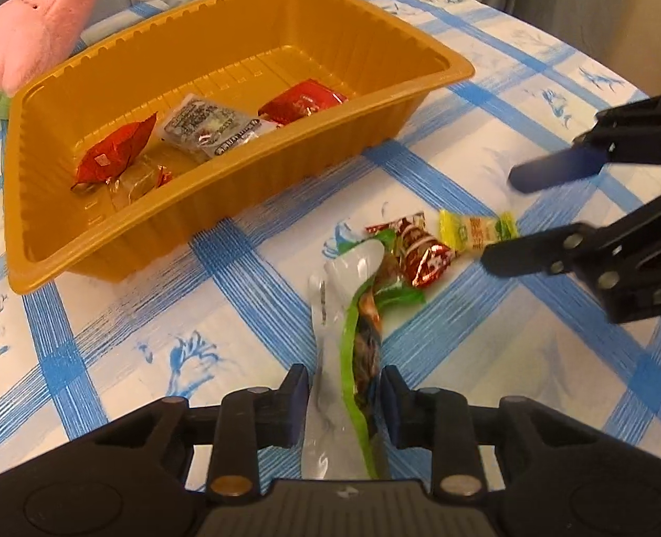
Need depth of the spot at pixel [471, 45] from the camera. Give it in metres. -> 0.33 m
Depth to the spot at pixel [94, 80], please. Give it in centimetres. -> 24 cm
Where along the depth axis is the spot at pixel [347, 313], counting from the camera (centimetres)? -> 15 cm
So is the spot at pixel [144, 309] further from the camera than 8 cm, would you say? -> yes
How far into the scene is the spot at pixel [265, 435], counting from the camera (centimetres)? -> 9 cm
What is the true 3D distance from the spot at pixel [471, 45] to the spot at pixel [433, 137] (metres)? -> 0.17 m
